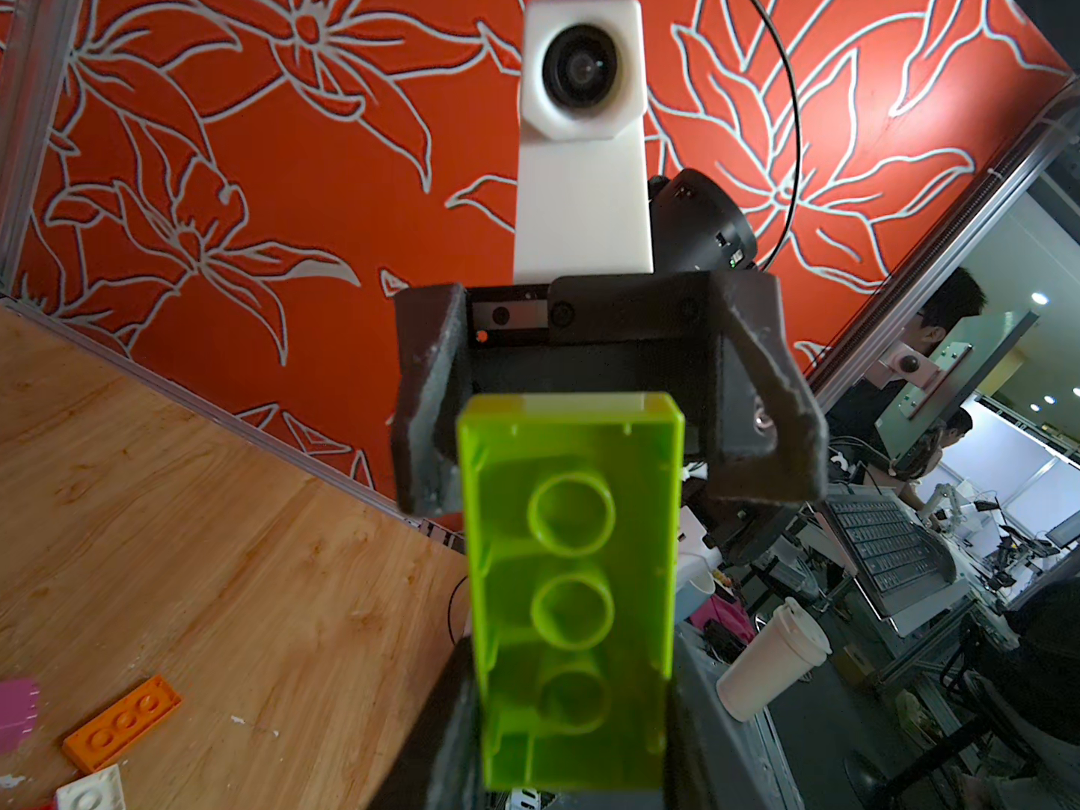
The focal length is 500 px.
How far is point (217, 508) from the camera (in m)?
0.571
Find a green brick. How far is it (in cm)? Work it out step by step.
Pixel: (556, 721)
Edge pixels: (472, 593), (673, 590)
Apparent size = sqrt((673 - 472)**2 + (593 - 590)**2) = 201 px
Real size ~ 3.2 cm
Depth = focal length * real size / apparent size = 500 * 3.2 / 201 = 8.0 cm
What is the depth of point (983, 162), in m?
0.643
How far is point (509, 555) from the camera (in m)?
0.080
